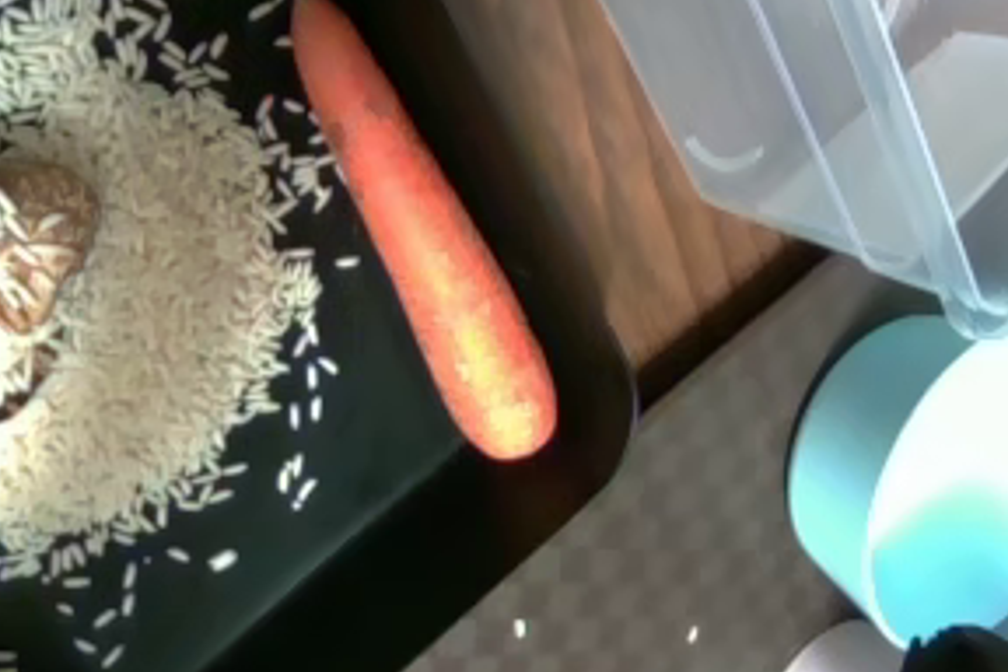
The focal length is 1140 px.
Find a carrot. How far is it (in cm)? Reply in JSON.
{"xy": [460, 306], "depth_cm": 28.7}
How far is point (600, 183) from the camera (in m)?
0.329
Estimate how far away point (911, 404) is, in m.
0.361
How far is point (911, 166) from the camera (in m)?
0.243
